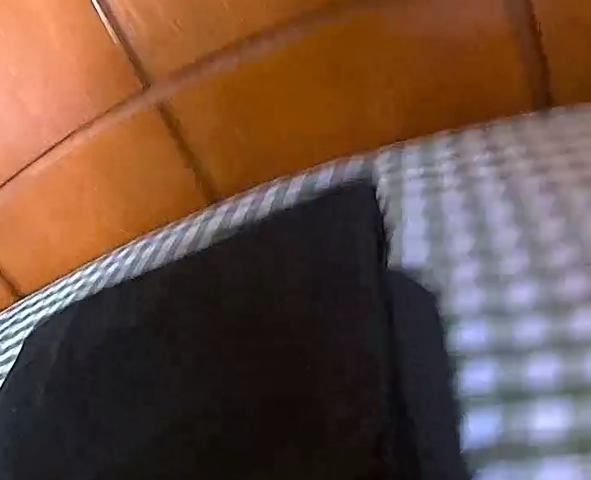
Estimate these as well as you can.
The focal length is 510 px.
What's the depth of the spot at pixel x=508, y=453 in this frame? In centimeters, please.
17.2
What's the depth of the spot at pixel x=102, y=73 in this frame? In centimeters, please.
53.3
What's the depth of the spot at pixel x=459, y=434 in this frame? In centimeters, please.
18.7
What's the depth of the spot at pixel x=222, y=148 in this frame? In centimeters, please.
57.3
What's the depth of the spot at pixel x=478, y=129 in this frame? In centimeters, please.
46.7
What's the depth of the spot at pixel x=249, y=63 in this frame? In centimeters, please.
51.9
